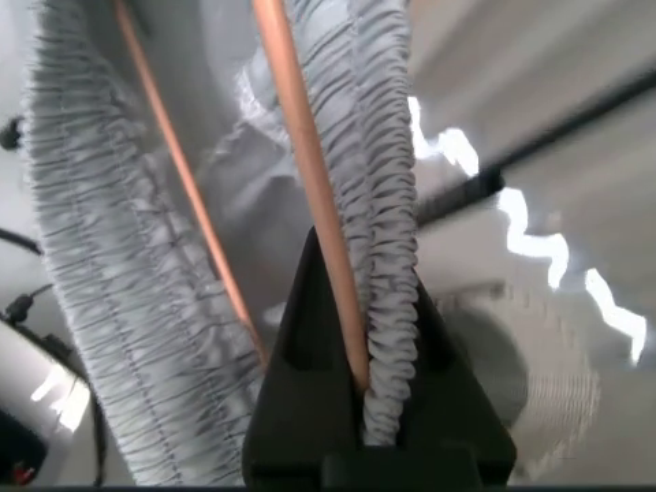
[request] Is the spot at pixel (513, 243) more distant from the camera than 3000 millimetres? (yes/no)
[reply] no
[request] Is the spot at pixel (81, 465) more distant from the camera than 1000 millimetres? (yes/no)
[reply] no
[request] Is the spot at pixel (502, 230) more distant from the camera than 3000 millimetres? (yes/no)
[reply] no
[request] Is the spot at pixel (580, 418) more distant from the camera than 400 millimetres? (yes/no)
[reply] yes
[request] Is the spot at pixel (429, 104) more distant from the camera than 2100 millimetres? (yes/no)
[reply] no
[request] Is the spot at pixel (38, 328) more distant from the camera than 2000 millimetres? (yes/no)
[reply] no
